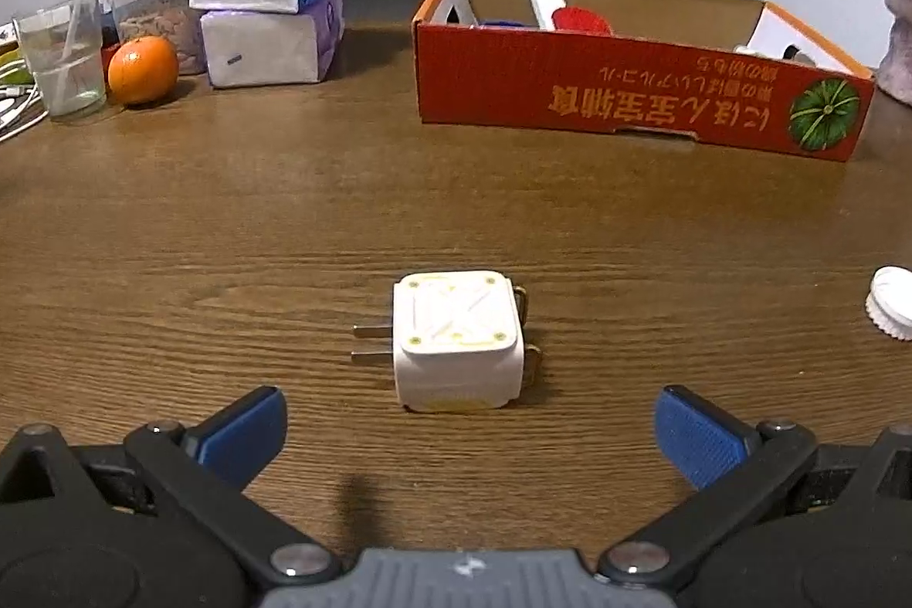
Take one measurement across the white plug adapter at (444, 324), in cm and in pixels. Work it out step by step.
True size: about 5.0 cm
Edges: (442, 272), (448, 411)
Size in pixels = sqrt((448 - 442)^2 + (411 - 272)^2) = 139 px
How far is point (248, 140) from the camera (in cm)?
36.5
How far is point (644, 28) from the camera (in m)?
0.538
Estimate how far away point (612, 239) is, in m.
0.285
